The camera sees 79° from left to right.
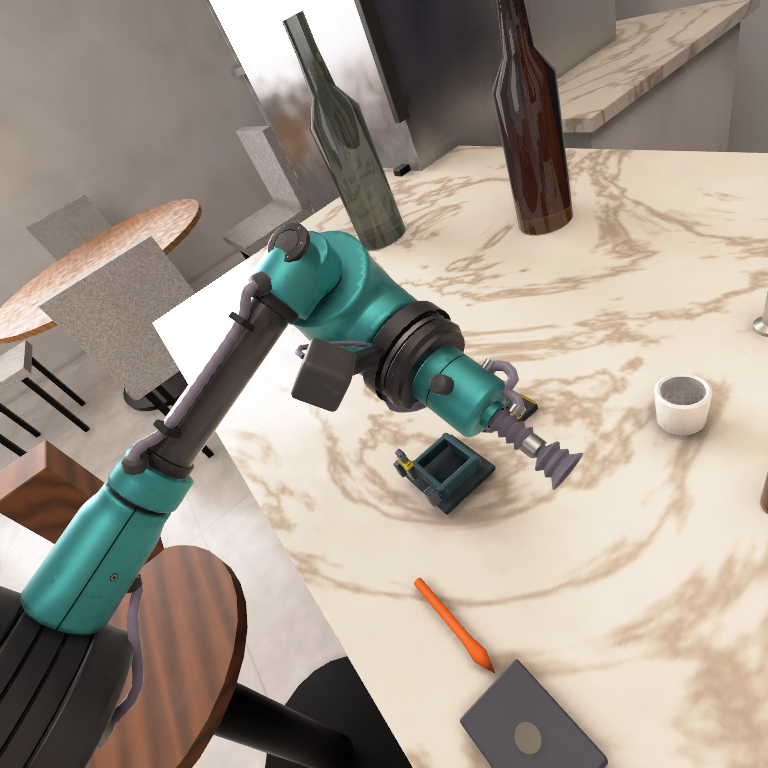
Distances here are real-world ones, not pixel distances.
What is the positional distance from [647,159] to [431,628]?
76.0 cm

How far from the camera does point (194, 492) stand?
2031 millimetres

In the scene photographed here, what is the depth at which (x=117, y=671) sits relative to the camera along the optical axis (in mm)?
237

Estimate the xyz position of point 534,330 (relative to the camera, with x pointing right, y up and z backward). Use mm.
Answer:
(180, 64, -555)

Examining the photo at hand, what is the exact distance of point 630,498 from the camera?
37.6 centimetres

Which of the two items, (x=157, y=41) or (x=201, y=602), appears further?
(x=157, y=41)

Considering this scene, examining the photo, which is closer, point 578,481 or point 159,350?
point 578,481

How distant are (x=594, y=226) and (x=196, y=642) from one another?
804 millimetres

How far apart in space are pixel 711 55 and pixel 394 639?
1449 millimetres

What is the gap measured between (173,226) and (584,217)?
2240 mm

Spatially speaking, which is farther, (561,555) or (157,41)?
(157,41)

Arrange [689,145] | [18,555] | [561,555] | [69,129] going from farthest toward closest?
1. [69,129]
2. [18,555]
3. [689,145]
4. [561,555]

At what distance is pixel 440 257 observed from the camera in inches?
29.91

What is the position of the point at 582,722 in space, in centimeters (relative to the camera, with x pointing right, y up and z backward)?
(12.4, -21.2, -29.1)

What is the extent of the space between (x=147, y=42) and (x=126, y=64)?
20.9 cm

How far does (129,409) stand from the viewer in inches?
109.34

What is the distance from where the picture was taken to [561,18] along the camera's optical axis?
111.0cm

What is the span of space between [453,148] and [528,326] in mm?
714

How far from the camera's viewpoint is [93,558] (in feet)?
0.790

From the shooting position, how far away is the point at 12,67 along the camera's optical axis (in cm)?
285.5

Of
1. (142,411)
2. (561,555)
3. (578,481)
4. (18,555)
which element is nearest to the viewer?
(561,555)

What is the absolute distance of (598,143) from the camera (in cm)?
101.2

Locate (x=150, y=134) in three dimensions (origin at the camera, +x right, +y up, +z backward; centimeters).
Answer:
(-169.3, 180.9, -336.5)
